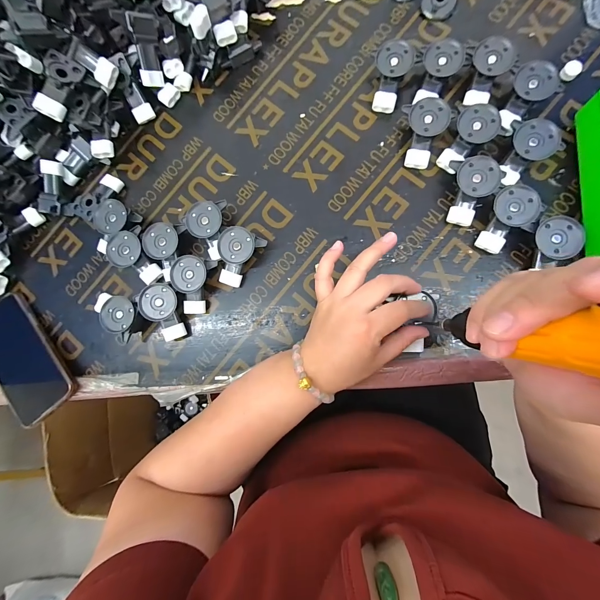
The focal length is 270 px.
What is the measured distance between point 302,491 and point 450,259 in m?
0.28

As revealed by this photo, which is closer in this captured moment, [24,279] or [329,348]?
[329,348]

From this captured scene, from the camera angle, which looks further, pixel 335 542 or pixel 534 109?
pixel 534 109

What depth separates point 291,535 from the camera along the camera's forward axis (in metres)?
0.19

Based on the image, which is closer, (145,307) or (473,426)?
(145,307)

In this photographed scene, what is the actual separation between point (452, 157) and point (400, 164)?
0.05 m

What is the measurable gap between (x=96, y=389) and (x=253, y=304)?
0.22 metres

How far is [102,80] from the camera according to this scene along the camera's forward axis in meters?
0.32

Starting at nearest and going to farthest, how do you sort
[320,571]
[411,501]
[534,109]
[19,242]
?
[320,571] → [411,501] → [534,109] → [19,242]

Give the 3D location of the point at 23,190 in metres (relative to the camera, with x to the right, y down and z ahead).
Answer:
(-0.362, -0.143, 0.362)

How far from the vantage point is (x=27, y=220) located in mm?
361

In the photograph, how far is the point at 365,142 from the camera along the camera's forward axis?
1.102 feet

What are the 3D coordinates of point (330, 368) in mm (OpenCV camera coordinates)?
(27, 62, 248)

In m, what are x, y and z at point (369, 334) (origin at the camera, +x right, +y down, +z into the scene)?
(0.057, 0.029, 0.227)

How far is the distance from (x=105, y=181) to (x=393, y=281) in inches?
14.76

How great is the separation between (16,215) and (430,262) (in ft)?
1.72

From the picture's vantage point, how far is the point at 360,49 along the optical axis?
349 millimetres

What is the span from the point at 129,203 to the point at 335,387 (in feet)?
1.16

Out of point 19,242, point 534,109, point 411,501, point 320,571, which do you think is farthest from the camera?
point 19,242

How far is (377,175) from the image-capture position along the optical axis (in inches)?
12.98

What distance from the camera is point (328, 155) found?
34.0 centimetres

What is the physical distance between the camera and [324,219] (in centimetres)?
33.3

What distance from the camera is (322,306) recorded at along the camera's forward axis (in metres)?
0.27
